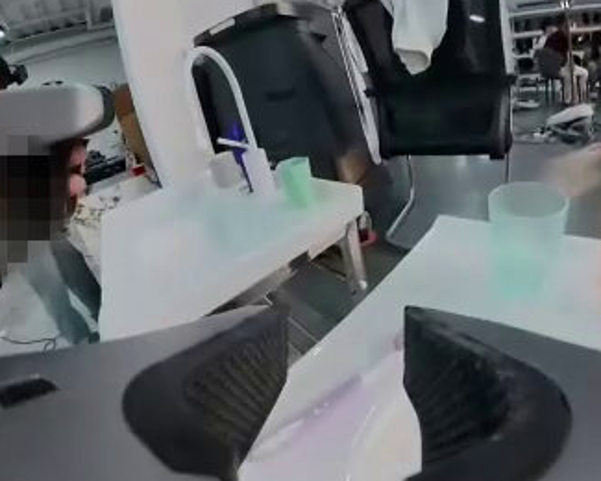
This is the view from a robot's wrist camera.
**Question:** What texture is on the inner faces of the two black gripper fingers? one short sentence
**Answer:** They have rows of raised ridges.

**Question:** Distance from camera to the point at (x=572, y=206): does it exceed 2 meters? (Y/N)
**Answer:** N

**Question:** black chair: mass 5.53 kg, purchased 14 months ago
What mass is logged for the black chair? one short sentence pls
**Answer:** The black chair's mass is logged as 5.53 kg.

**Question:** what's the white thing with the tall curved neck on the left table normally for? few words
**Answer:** Dispensing water

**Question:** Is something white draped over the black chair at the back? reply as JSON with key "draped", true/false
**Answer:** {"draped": true}

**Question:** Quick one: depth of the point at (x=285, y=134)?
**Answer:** It's roughly 0.979 meters from the lens.

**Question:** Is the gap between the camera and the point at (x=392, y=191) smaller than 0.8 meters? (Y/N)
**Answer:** N

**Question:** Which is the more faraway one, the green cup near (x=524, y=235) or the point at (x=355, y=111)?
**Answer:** Looks like the point at (x=355, y=111).

